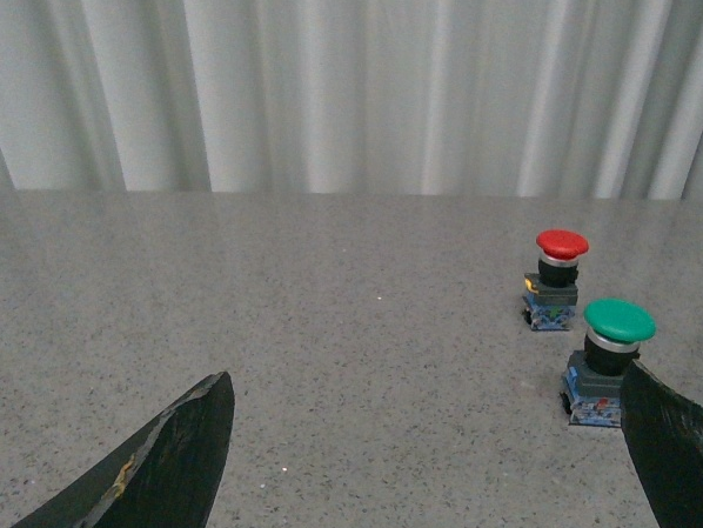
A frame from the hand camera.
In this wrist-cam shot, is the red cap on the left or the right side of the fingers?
right
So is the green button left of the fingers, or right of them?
right
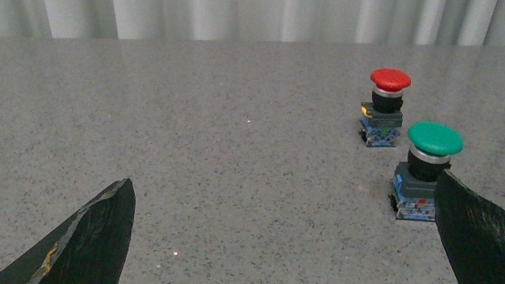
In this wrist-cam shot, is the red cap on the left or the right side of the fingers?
right
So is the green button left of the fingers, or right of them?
right
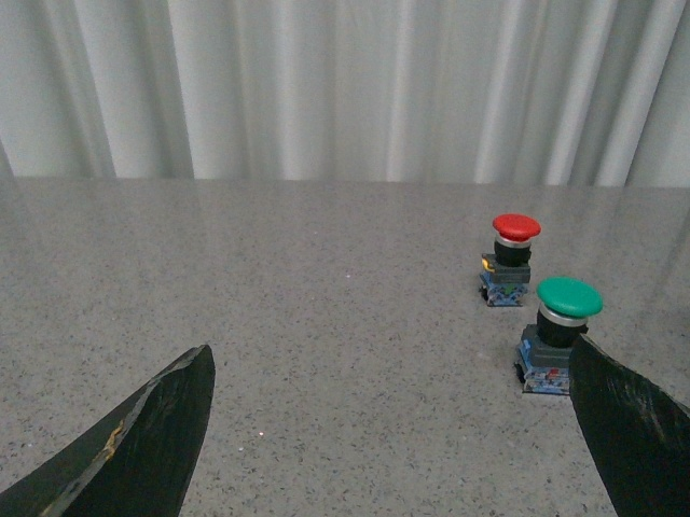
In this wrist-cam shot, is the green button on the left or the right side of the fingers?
right
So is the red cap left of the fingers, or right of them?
right
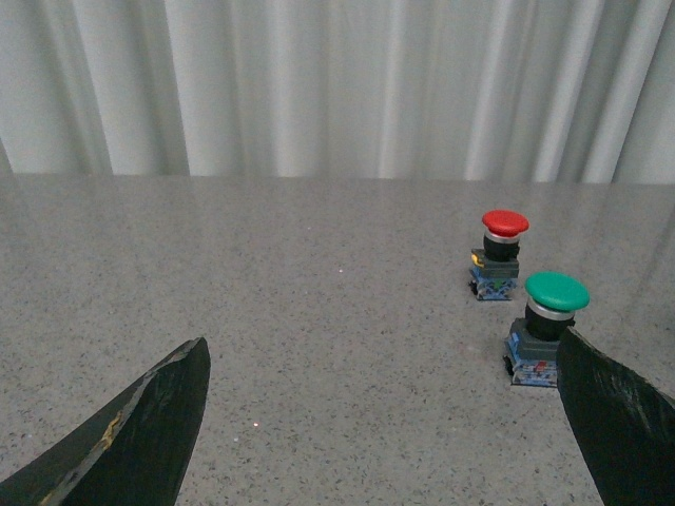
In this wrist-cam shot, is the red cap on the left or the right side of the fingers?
right
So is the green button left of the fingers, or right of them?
right
